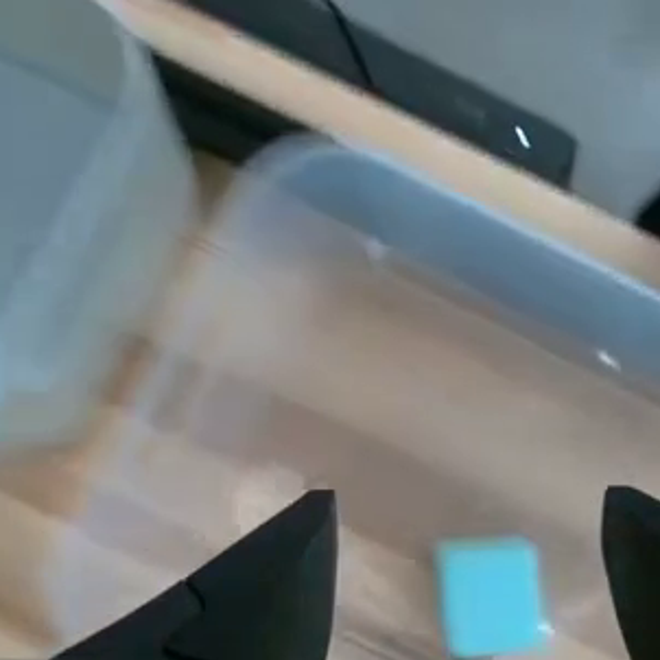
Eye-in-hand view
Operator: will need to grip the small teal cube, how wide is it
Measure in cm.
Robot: 3.0
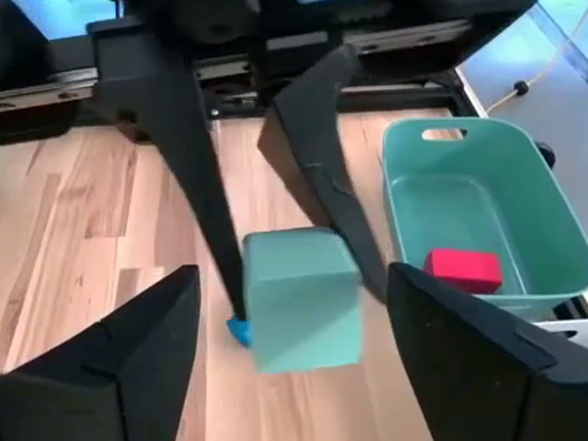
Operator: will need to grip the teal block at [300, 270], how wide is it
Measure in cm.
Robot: 2.9
